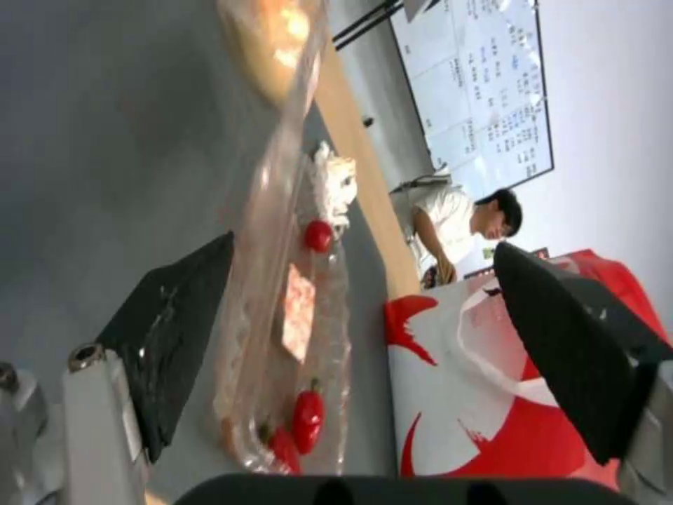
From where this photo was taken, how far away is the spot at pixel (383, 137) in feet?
11
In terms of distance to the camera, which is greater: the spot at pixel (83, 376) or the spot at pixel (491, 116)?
spot at pixel (491, 116)
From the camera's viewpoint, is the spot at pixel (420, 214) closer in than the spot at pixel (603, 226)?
Yes
